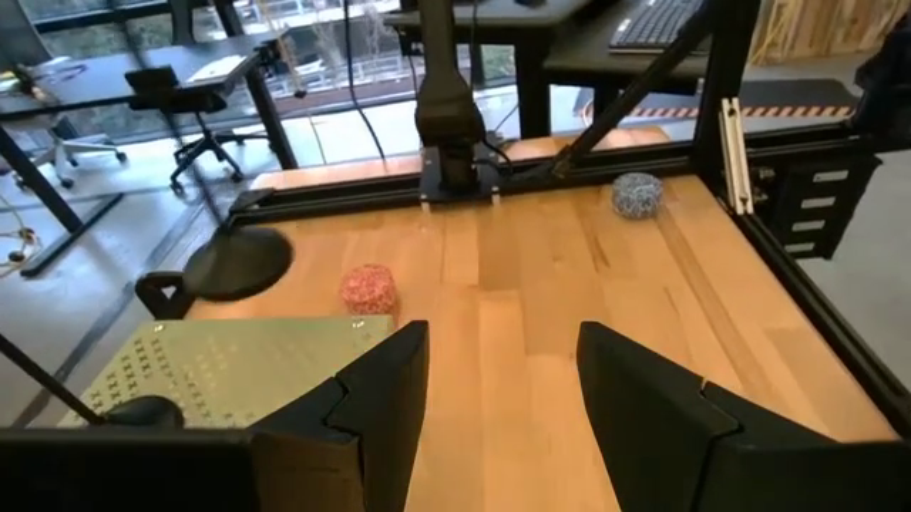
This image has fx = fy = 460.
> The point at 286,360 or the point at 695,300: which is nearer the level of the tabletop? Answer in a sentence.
The point at 695,300 is lower.
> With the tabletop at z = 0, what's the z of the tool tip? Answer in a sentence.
I'd estimate 30.1 cm.
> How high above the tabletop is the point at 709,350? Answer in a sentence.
It's 0.0 cm up.
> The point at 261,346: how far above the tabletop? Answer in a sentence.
It's 13.7 cm up.
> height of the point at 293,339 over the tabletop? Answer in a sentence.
Its height is 13.8 cm.
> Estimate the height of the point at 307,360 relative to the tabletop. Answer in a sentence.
Its height is 13.7 cm.
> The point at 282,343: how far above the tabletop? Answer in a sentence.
Its height is 13.8 cm.
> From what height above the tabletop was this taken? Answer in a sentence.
The camera is at 38.7 cm.
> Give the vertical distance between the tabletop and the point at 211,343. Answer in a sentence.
Its height is 13.7 cm.
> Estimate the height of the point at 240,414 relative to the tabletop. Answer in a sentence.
Its height is 13.7 cm.
